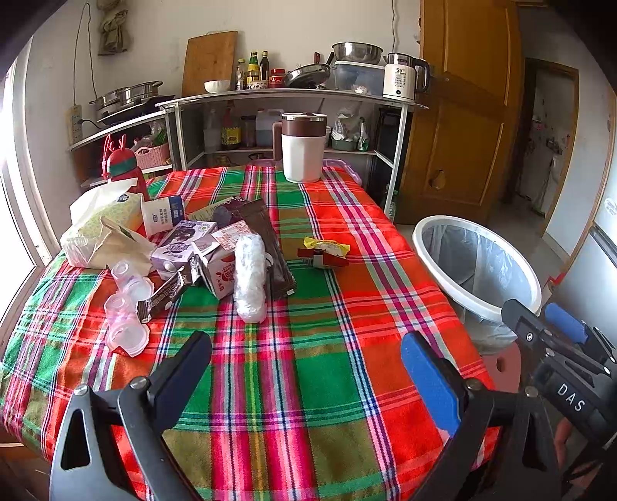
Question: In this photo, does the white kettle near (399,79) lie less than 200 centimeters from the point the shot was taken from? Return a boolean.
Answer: True

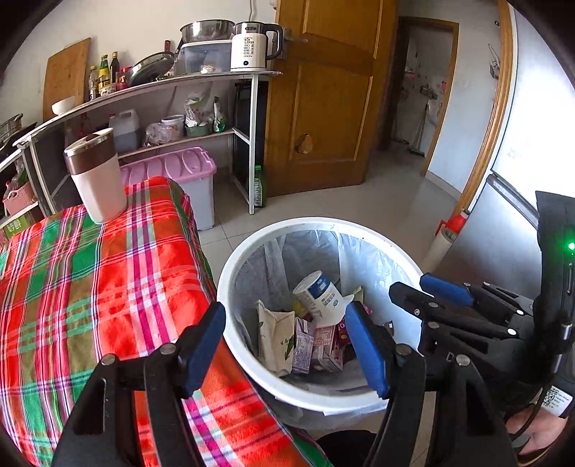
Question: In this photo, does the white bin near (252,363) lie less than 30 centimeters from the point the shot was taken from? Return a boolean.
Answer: True

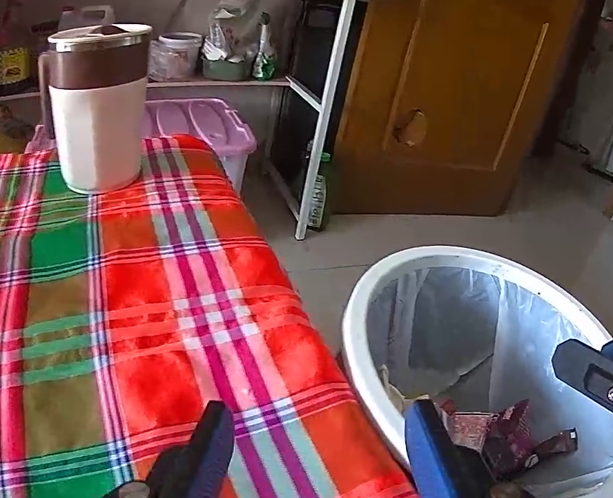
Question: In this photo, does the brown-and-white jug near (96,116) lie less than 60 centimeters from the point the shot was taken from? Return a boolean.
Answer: True

